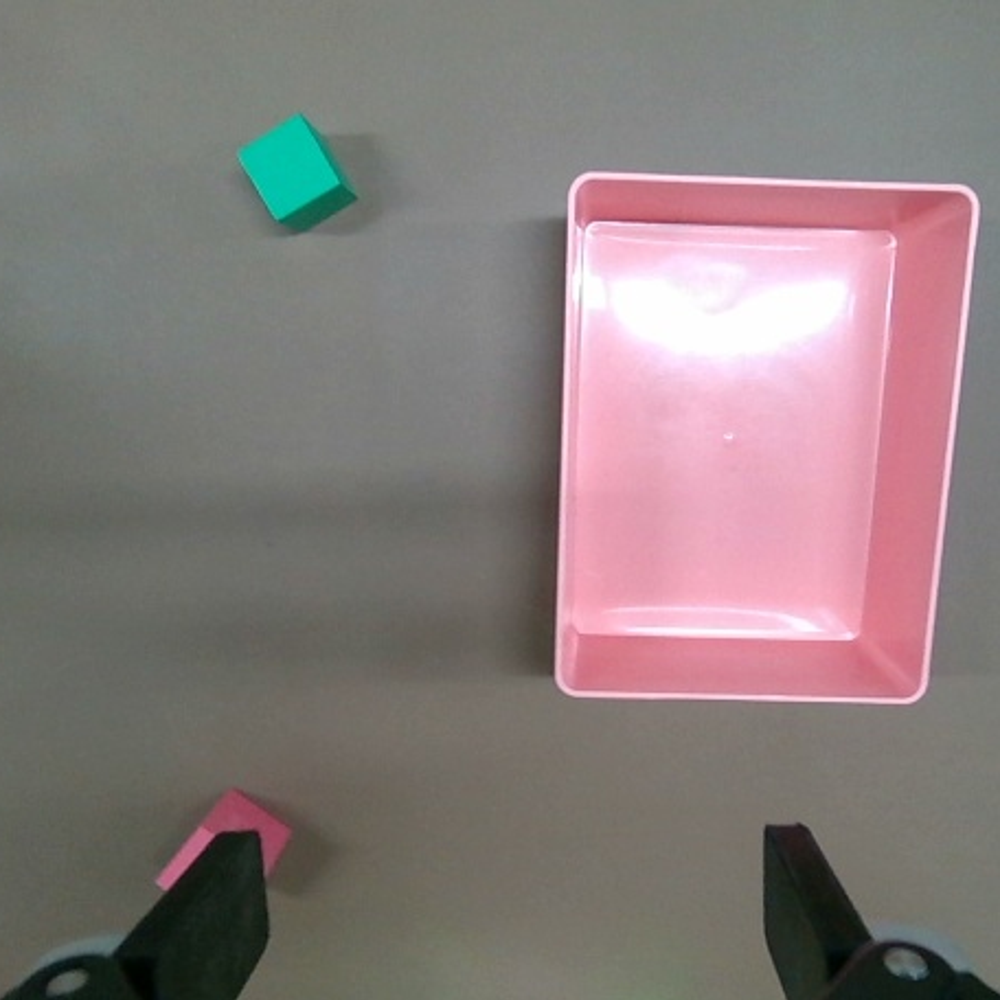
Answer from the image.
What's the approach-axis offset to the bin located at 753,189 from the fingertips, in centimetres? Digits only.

36.5

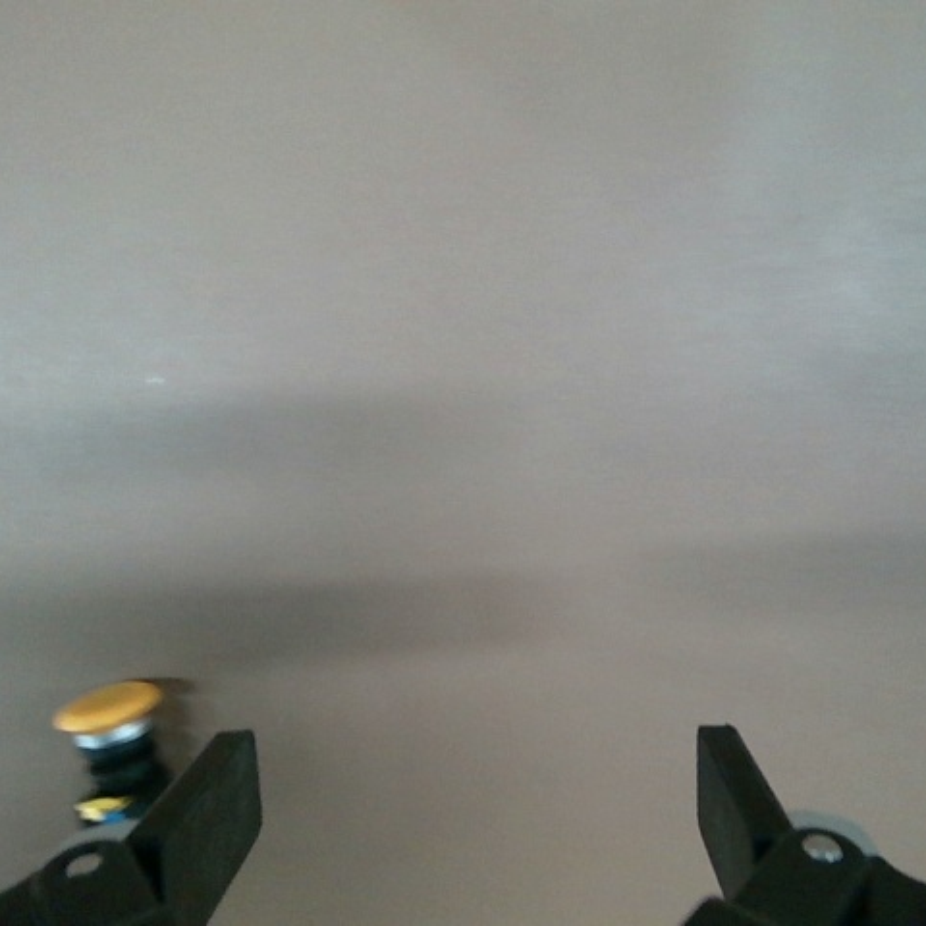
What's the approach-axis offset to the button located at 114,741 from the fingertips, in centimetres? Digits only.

14.5

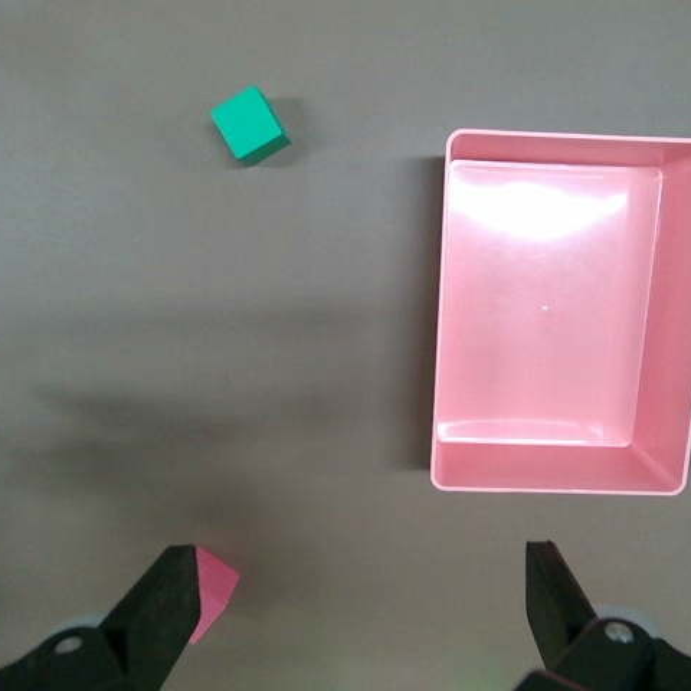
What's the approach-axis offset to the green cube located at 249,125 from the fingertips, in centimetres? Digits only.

36.3

